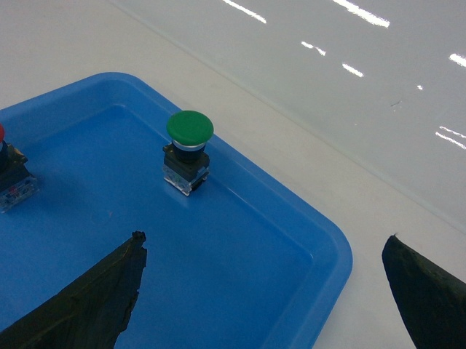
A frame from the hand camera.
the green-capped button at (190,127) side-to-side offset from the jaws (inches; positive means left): 1.9
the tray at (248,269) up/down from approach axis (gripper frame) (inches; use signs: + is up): -5.0
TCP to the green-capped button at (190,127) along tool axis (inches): 5.8
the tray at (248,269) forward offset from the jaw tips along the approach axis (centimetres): 10.6
